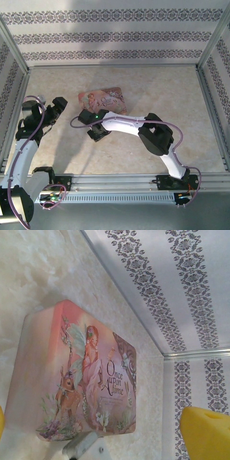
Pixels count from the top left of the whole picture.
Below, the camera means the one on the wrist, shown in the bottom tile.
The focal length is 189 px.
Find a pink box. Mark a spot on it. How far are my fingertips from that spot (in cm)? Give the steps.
Where the fingertips would meet: at (91, 415), depth ≈ 9.4 cm
Pink box: at (78, 388), depth ≈ 25.3 cm
Ahead = object depth − fingertip depth = 25.3 − 9.4 = 15.9 cm
Right of the fingertips ≈ -1.6 cm
Down from the fingertips ≈ 2.2 cm
Total distance = √(ahead² + right² + down²) = √(15.9² + (-1.6)² + 2.2²) = 16.1 cm
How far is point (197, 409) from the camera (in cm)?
8.5
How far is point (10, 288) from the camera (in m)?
0.283
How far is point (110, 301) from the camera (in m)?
0.542
